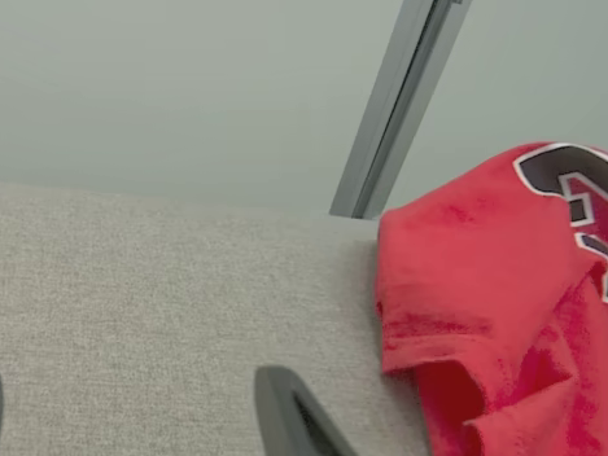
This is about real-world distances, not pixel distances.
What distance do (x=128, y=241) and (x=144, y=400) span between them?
127 millimetres

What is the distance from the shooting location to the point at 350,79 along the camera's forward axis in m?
0.683

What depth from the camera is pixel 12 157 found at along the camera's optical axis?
0.618 metres

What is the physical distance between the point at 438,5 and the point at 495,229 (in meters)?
0.429

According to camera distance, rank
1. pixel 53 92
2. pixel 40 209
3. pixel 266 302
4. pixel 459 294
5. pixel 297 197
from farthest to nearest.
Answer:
pixel 297 197
pixel 53 92
pixel 40 209
pixel 266 302
pixel 459 294

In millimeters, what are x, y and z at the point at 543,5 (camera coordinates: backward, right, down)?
(-698, 220, -207)

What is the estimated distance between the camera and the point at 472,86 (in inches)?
28.52

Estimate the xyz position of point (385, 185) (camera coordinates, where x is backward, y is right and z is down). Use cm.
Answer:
(-76.3, 8.6, -4.3)

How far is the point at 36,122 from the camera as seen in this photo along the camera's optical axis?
2.002 ft

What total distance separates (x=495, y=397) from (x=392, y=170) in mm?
550

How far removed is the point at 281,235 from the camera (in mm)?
381

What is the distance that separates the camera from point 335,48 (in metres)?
0.663

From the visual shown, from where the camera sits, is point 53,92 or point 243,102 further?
point 243,102

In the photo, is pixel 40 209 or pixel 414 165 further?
pixel 414 165

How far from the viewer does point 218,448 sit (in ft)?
0.669

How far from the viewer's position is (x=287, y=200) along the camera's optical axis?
0.731m

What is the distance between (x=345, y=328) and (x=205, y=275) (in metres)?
0.069

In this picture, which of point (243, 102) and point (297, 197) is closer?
point (243, 102)

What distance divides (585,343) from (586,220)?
0.089m

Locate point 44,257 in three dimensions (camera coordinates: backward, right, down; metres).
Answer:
(-0.285, -0.119, 0.013)

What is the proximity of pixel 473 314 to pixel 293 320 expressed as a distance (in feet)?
0.249

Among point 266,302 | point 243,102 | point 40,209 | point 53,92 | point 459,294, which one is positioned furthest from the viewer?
point 243,102

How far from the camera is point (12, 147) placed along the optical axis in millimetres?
614
